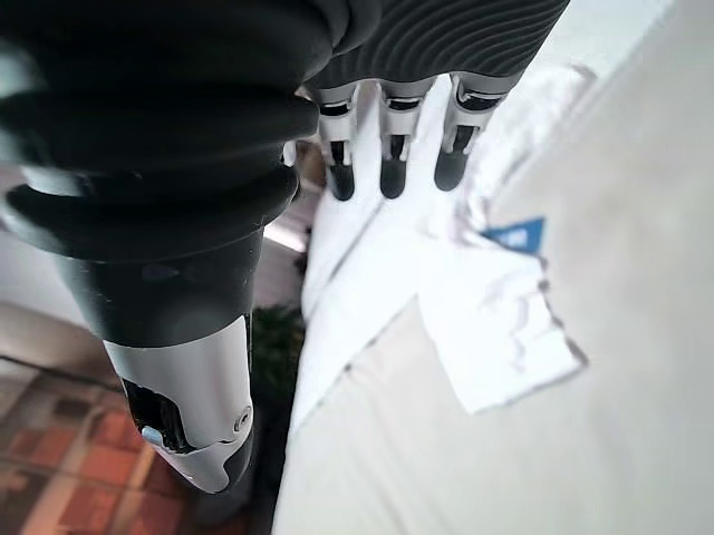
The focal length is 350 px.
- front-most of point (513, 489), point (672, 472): Point (672, 472)
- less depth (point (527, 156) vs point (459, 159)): Point (459, 159)
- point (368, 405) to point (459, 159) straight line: 20.8 inches
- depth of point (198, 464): 3.4 inches
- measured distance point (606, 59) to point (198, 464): 22.3 inches
